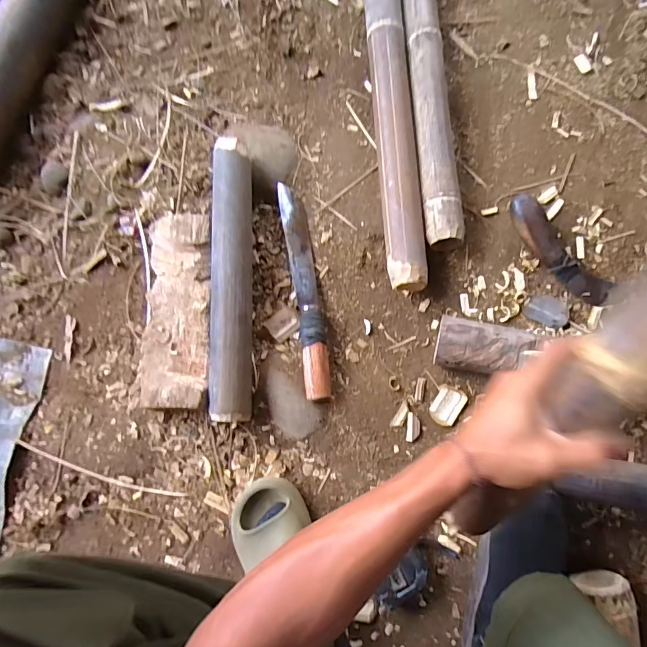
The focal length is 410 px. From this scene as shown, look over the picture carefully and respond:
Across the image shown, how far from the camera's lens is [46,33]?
75.2 centimetres

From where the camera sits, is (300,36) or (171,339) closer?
(171,339)

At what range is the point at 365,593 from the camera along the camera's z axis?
0.951 ft

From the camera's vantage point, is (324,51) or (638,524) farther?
(324,51)

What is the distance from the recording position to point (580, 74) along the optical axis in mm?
665

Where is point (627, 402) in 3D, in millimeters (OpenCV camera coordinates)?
(194, 51, 244)

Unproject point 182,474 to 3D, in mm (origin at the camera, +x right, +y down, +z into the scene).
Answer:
(-206, 229, 619)

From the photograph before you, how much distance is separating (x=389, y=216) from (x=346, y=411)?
294 millimetres

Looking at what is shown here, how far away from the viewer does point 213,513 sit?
1.979 feet

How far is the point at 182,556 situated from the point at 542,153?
2.724 feet

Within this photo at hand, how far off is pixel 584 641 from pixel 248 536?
406mm

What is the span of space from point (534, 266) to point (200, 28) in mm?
720

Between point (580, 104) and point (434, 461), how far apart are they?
2.166 ft

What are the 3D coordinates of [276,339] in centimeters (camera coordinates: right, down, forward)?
(-6.9, 2.8, 64.1)

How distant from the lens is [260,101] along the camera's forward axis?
741mm

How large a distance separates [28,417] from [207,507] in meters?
0.30

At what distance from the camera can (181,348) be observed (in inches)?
24.33

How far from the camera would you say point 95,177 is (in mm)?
724

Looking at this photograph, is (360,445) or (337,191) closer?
(360,445)

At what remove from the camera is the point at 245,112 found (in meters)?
0.73

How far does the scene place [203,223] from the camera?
2.123ft
